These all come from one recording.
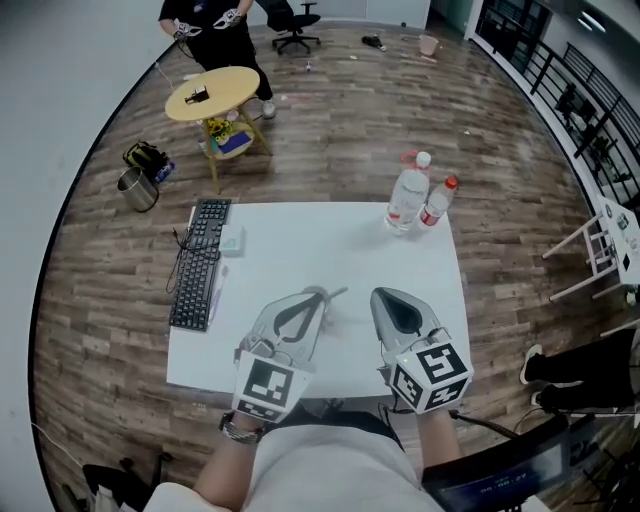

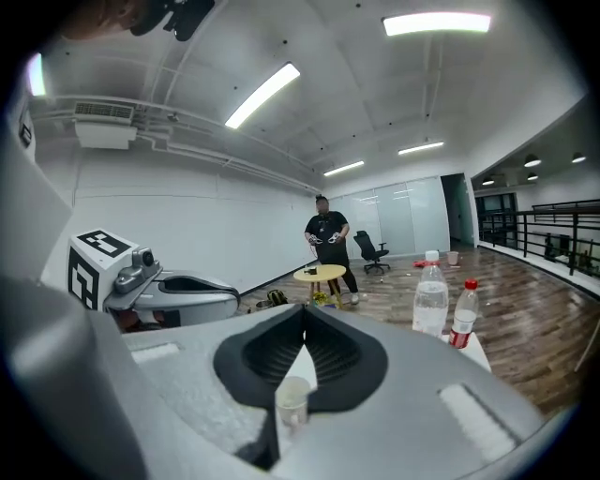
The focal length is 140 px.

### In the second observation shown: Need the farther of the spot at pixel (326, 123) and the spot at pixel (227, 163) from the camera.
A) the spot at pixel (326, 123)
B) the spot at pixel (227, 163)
A

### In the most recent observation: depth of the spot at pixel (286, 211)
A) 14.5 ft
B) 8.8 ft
A

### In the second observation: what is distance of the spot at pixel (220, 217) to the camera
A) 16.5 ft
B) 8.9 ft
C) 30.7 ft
B

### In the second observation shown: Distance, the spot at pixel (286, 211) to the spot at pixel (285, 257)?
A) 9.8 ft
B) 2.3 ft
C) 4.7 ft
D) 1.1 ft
C

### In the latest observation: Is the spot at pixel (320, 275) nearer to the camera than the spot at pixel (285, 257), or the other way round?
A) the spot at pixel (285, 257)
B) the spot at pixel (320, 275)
B

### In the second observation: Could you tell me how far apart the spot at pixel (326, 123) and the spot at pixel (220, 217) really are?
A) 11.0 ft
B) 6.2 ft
A

